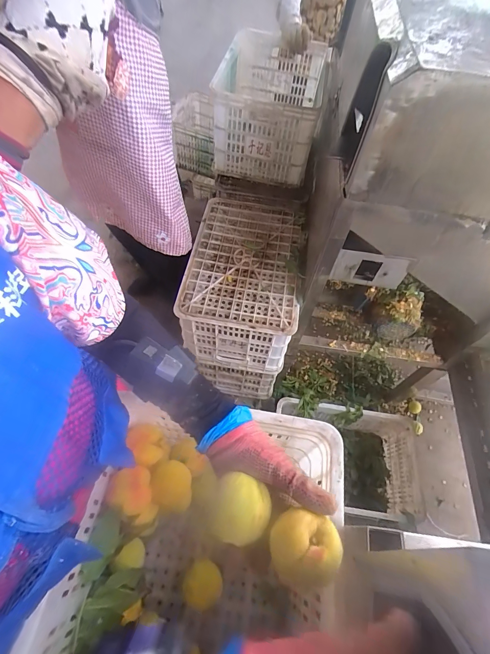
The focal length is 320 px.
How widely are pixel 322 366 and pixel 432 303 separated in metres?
0.590

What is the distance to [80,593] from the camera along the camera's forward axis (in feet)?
1.509

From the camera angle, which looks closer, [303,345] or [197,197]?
[303,345]

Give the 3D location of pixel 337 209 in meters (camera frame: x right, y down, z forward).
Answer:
(0.200, -0.254, 0.699)

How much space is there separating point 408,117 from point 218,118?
790mm

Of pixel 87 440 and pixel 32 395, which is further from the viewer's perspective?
pixel 87 440

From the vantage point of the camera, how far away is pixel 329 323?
1.748 meters

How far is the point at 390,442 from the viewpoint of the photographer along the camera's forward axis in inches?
51.36

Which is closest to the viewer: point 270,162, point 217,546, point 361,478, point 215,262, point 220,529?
point 220,529

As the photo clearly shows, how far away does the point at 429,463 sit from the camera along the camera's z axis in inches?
57.57

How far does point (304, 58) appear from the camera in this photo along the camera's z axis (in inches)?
47.55

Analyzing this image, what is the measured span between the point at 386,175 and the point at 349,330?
3.987 ft

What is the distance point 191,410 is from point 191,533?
40.4cm

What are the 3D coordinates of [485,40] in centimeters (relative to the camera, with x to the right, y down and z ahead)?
(42.3, -50.4, 56.7)

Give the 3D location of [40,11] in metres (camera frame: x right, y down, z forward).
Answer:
(-0.195, -0.301, 0.307)

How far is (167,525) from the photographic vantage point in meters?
0.623

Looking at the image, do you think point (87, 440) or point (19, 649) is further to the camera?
point (19, 649)

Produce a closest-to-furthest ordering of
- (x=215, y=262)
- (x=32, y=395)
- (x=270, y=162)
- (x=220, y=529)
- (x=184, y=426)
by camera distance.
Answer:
(x=32, y=395), (x=220, y=529), (x=184, y=426), (x=215, y=262), (x=270, y=162)

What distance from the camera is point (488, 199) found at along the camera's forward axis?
25.01 inches

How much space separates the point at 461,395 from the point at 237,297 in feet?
3.034

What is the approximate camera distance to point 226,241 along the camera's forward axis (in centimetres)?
105.3

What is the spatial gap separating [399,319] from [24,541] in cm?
109.2

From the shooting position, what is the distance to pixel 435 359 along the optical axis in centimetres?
113.1
